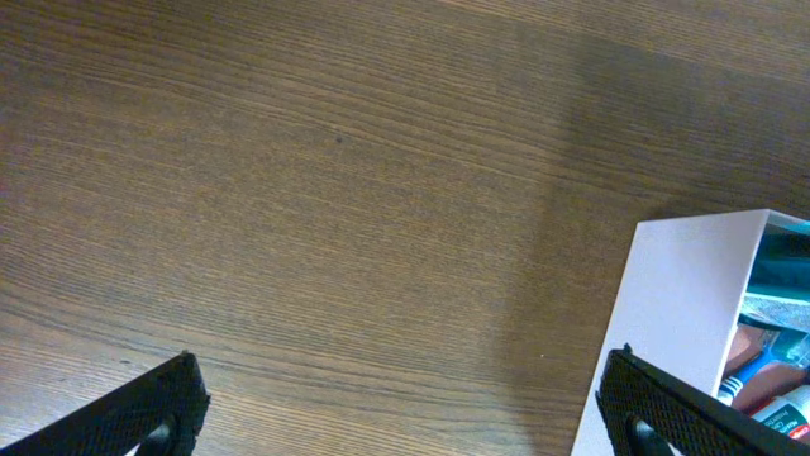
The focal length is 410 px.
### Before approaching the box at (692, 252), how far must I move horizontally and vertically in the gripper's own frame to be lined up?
148 millimeters right / 30 millimeters down.

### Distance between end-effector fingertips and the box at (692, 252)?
188 millimeters.

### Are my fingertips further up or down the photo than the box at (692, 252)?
Down.

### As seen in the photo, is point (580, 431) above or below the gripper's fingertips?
Below.

